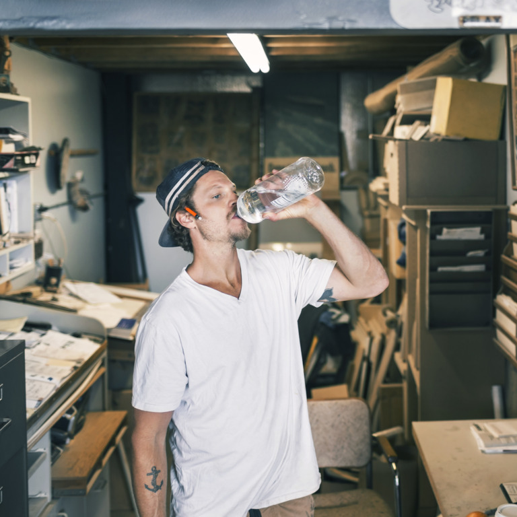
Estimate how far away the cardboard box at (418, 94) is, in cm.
345.9
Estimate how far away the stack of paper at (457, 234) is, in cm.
293.9
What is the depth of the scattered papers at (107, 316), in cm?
382.8
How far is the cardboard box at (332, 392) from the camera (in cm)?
408.6
